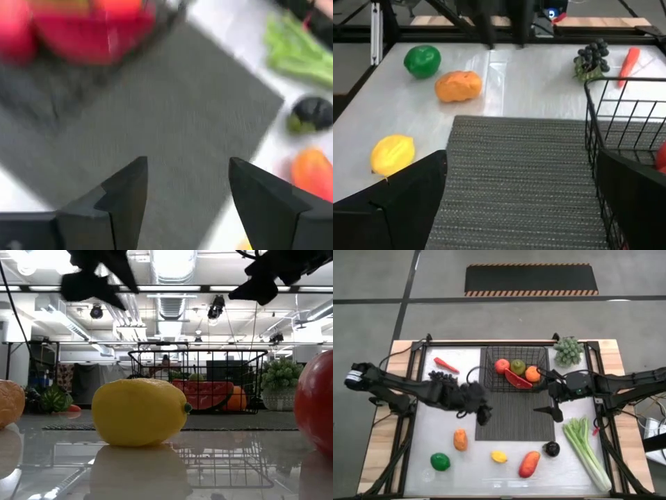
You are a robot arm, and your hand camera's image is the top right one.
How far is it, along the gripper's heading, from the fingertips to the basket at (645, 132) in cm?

23.5 cm.

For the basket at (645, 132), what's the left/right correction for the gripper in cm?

Right 21.9 cm.

